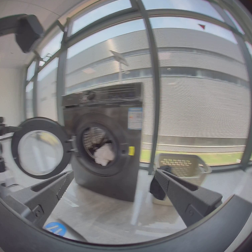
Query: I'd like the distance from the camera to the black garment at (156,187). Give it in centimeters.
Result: 48.4 cm.
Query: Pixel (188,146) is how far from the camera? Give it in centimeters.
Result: I'd say 82.2 cm.
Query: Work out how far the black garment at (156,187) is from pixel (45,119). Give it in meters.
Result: Around 0.836 m, point to point.
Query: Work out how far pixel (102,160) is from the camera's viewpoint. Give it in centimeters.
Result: It's about 58.0 cm away.
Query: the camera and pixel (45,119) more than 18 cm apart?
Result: yep
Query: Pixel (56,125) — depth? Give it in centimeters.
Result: It's roughly 46.1 cm from the lens.
